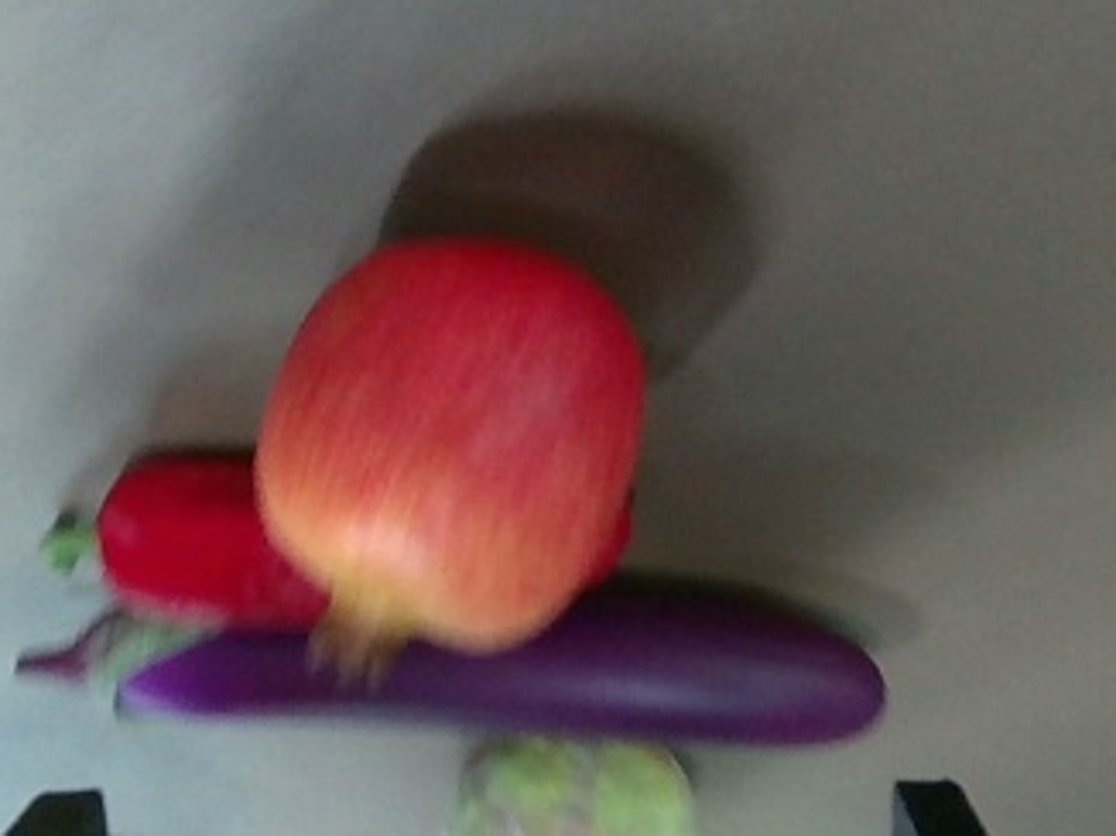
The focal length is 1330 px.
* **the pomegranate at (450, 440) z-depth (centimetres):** 23
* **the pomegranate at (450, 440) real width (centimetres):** 7
